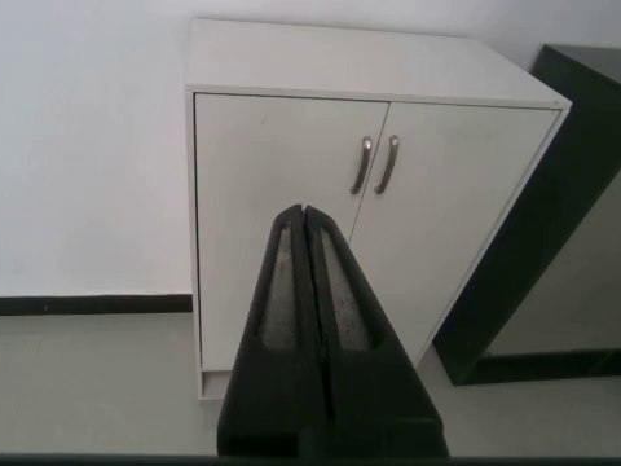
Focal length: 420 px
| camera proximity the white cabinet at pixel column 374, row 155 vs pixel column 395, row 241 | the white cabinet at pixel column 374, row 155 |
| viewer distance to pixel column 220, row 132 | 44.8 cm |
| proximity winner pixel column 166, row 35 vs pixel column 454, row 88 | pixel column 454, row 88 |
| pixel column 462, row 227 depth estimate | 63.9 cm |
